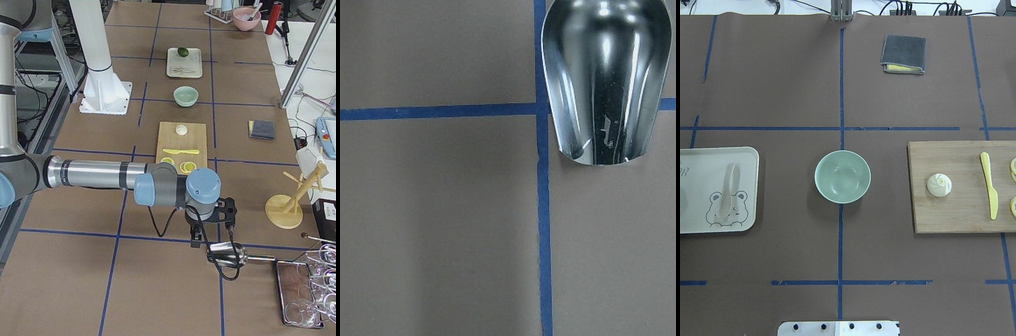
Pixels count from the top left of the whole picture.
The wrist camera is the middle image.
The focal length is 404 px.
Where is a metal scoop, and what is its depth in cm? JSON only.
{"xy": [606, 80], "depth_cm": 31.0}
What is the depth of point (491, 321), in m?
0.346
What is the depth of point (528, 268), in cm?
34.5
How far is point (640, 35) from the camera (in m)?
0.300
